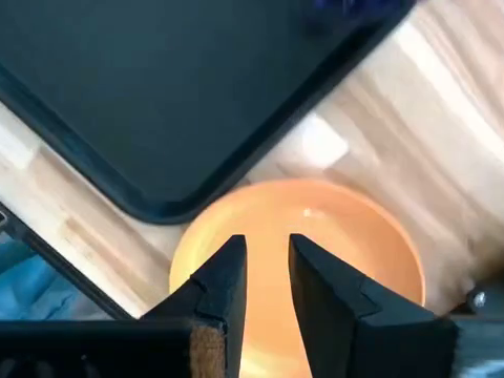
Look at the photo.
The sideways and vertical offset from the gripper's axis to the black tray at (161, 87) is 84 millimeters left and 33 millimeters up.
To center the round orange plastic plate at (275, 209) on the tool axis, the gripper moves 25 millimeters right and 82 millimeters down.
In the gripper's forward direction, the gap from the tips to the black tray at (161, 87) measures 238 millimeters.
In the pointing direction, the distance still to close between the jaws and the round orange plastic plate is 215 millimeters.
